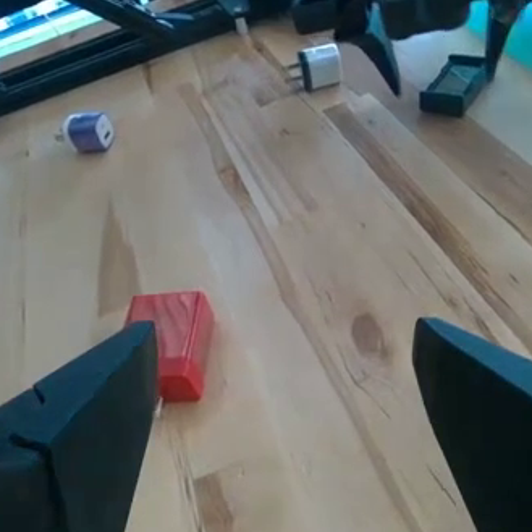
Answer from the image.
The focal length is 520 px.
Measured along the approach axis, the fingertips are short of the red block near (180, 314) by 16.6 centimeters.
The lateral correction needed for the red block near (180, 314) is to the left.
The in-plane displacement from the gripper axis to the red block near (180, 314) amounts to 4.8 centimeters left and 8.1 centimeters down.
